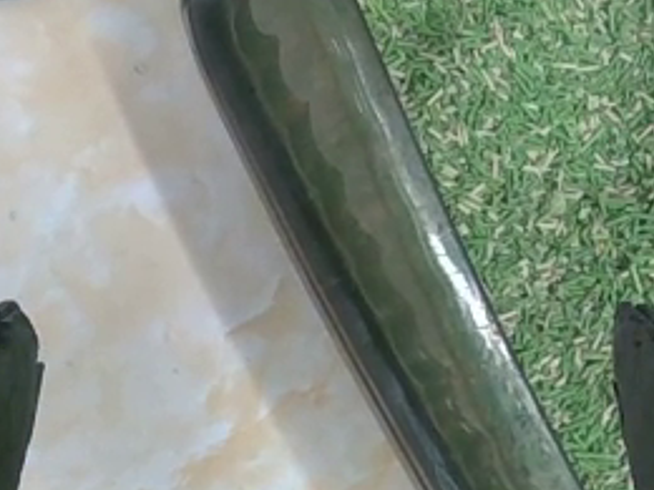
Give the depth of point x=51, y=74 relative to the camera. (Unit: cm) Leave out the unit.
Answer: 32.2
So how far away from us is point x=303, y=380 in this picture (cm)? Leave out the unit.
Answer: 31.4
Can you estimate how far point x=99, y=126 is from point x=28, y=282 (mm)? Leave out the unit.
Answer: 55
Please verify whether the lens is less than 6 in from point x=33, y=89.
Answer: no
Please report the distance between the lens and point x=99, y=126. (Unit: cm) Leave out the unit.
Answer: 32.0
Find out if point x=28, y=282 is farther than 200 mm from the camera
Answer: yes
